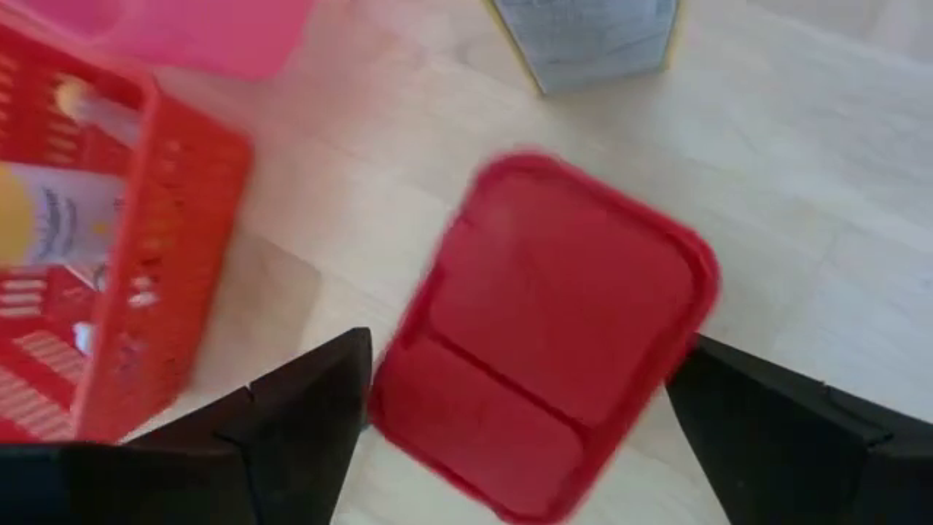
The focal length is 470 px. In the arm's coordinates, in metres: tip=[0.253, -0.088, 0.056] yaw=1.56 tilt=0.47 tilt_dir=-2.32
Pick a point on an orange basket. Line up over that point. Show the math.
Orange basket: at (139, 232)
Where the gripper would land: (516, 346)
Offset right in the image ≈ -0.126 m
Offset up in the image ≈ 0.027 m
Image right, in the arm's axes = (cos(yaw), sin(yaw)) = (cos(1.56), sin(1.56)) = (0.011, 1.000)
Image up, in the arm's axes = (-sin(yaw), cos(yaw)) = (-1.000, 0.011)
Move = offset right * image right + offset up * image up = -0.126 * (0.011, 1.000) + 0.027 * (-1.000, 0.011) = (-0.028, -0.126) m
Target = tip + move = (0.253, -0.088) + (-0.028, -0.126) = (0.225, -0.214) m
Length of the move = sqrt((-0.028)^2 + (-0.126)^2) = 0.129 m
Already lined up (within 0.02 m)? 0.129 >= 0.02, so no
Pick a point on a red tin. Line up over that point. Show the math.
Red tin: at (541, 334)
Where the gripper would land: (516, 346)
Offset right in the image ≈ 0.010 m
Offset up in the image ≈ 0.007 m
Image right, in the arm's axes = (cos(yaw), sin(yaw)) = (cos(1.56), sin(1.56)) = (0.011, 1.000)
Image up, in the arm's axes = (-sin(yaw), cos(yaw)) = (-1.000, 0.011)
Move = offset right * image right + offset up * image up = 0.010 * (0.011, 1.000) + 0.007 * (-1.000, 0.011) = (-0.007, 0.010) m
Target = tip + move = (0.253, -0.088) + (-0.007, 0.010) = (0.246, -0.078) m
Length of the move = sqrt((-0.007)^2 + 0.010^2) = 0.012 m
Already lined up (within 0.02 m)? 0.012 < 0.02, so yes
